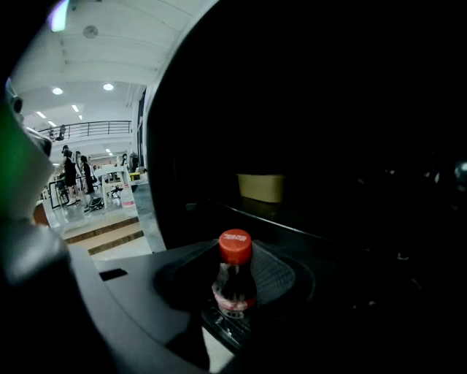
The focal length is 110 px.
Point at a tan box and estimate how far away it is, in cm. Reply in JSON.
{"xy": [262, 188], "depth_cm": 18.2}
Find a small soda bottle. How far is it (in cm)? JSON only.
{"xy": [236, 251], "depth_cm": 9.0}
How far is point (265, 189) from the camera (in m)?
0.179
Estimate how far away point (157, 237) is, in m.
1.020
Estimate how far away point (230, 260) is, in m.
0.089
